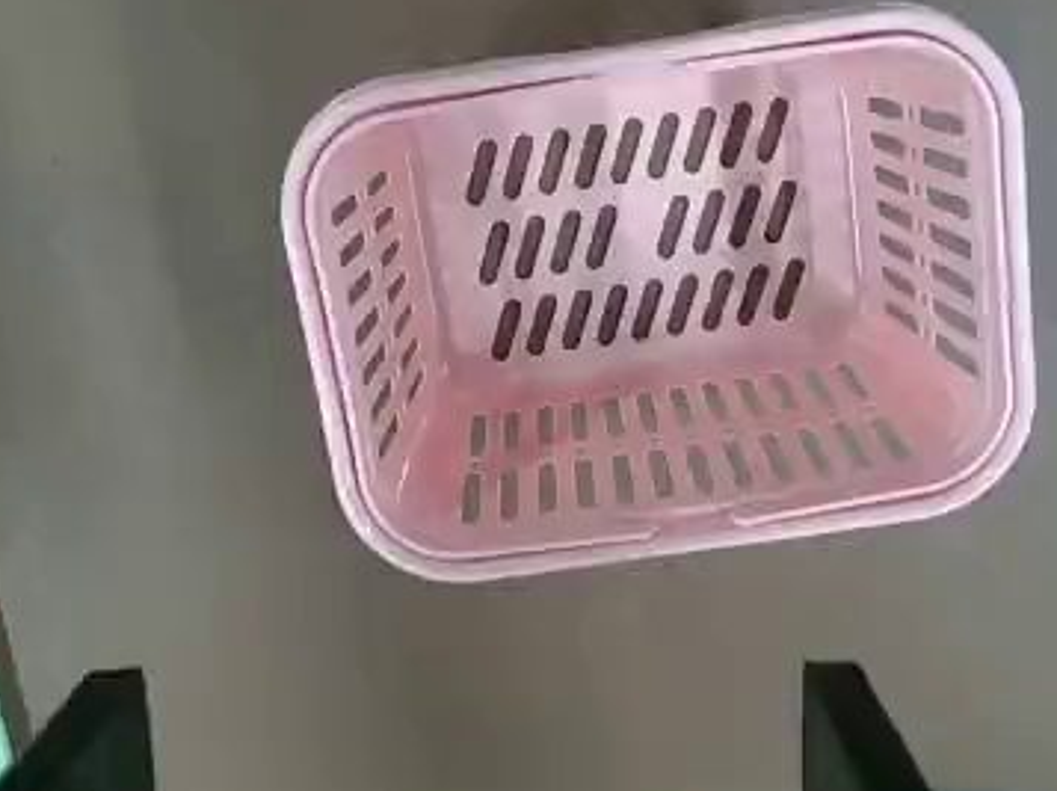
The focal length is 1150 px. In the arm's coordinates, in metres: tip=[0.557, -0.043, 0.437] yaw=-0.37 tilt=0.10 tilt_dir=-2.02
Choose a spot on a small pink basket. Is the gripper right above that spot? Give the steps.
Small pink basket: at (679, 294)
Where the gripper would land: (540, 195)
Gap right in the picture ≈ 0.071 m
Gap up in the picture ≈ -0.052 m
Picture right, in the arm's axes = (cos(yaw), sin(yaw)) = (cos(-0.37), sin(-0.37)) = (0.932, -0.362)
Picture up, in the arm's axes = (-sin(yaw), cos(yaw)) = (0.362, 0.932)
Move = gap right * picture right + gap up * picture up = 0.071 * (0.932, -0.362) + (-0.052) * (0.362, 0.932) = (0.047, -0.074) m
Target = tip + move = (0.557, -0.043) + (0.047, -0.074) = (0.604, -0.117) m
Length of the move = sqrt(0.047^2 + (-0.074)^2) = 0.088 m
Lined up (within 0.02 m)? 0.088 >= 0.02, so no
